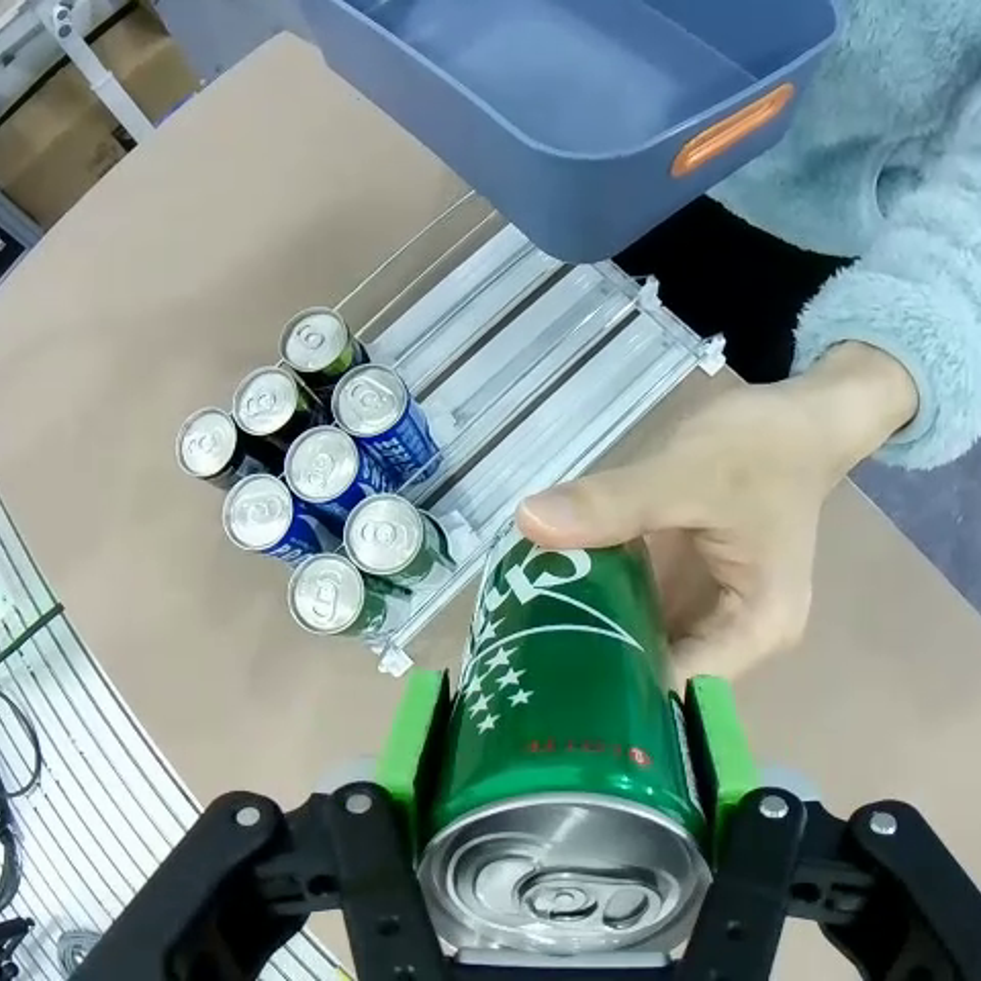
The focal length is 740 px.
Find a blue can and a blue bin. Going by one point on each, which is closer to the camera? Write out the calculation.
Blue can: pixel (332, 475), depth: about 46.5 cm
Blue bin: pixel (589, 113), depth: about 38.5 cm
Comparison: 38.5 < 46.5
Closer to the camera: blue bin
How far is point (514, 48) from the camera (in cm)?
39.9
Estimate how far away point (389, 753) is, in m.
0.117
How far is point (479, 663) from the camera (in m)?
0.139
